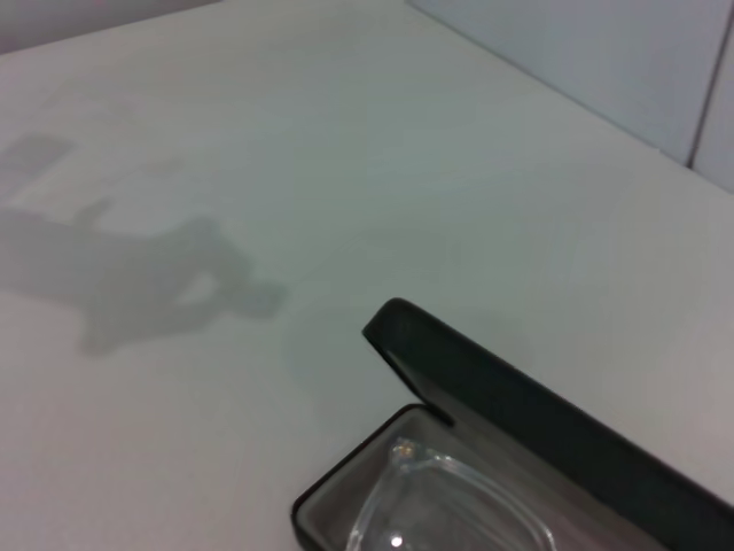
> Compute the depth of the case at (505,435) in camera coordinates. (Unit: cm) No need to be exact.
19 centimetres, roughly.
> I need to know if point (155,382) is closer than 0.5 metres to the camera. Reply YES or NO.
YES
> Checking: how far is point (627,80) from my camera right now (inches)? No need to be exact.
Roughly 16 inches.
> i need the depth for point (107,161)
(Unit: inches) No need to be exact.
Maybe 17 inches.
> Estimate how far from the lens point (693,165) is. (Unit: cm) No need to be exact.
I'd say 40 centimetres.
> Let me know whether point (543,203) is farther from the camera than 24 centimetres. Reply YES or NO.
YES
